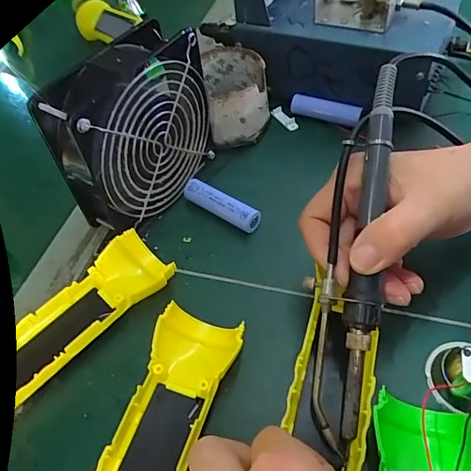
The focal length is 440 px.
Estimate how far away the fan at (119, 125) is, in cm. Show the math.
Edge pixels: (38, 127), (197, 39)
True span ~ 13.3 cm
Apparent span = sqrt((197 - 38)**2 + (127 - 39)**2) = 182 px
Depth = focal length * true span / apparent span = 440 * 13.3 / 182 = 32.2 cm
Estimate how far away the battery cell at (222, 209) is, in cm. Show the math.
Edge pixels: (185, 185), (258, 225)
True span ~ 6.5 cm
Apparent span = sqrt((258 - 185)**2 + (225 - 185)**2) = 83 px
Depth = focal length * true span / apparent span = 440 * 6.5 / 83 = 34.5 cm
